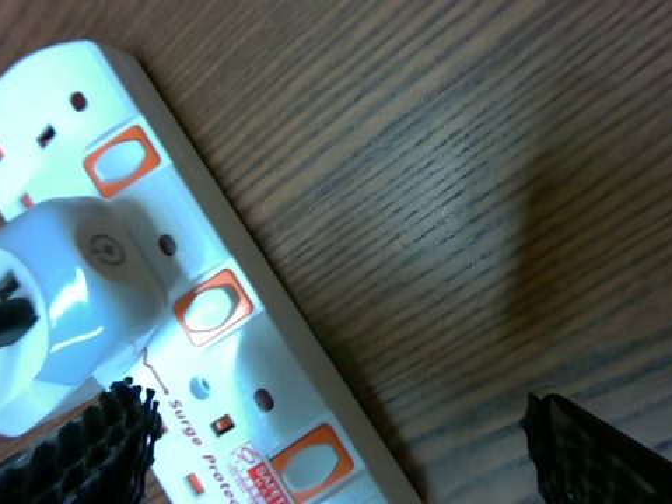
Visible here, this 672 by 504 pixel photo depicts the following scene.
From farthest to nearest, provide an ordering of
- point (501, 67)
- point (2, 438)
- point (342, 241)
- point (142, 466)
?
point (2, 438) → point (342, 241) → point (501, 67) → point (142, 466)

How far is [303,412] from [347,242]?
0.053 meters

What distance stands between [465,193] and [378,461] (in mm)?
85

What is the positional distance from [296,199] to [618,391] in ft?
0.361

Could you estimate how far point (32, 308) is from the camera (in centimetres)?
11.2

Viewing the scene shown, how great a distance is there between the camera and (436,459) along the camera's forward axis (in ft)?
0.467

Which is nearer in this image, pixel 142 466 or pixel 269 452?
pixel 142 466

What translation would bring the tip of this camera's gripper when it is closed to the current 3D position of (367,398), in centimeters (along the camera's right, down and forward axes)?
(0.8, 1.3, 5.3)

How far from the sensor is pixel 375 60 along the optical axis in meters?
0.135

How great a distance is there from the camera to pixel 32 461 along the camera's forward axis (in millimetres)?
66

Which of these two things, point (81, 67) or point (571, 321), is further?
point (81, 67)

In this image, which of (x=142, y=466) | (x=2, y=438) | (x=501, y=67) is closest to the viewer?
(x=142, y=466)

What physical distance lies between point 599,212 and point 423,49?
0.067 metres

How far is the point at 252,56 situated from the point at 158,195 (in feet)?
0.177

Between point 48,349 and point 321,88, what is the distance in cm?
10.4

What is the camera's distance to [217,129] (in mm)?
156

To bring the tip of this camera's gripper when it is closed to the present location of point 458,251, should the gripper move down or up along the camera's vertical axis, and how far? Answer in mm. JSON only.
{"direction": "up", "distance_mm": 35}

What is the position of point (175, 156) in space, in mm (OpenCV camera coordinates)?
(-51, -31, 147)

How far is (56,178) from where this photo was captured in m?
0.149

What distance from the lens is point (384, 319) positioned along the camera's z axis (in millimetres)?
143

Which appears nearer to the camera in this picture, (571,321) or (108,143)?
(571,321)

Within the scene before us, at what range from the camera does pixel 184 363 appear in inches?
5.48

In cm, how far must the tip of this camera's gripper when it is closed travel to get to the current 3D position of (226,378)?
5.4

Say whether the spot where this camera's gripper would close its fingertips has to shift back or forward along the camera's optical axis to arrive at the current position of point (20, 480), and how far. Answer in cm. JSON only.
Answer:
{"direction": "back", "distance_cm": 3.3}

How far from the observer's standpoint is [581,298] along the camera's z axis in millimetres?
123

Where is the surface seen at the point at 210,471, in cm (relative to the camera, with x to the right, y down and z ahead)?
(-3.9, 6.9, 14.3)

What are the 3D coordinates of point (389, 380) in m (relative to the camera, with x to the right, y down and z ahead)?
(0.017, 0.041, 0.145)
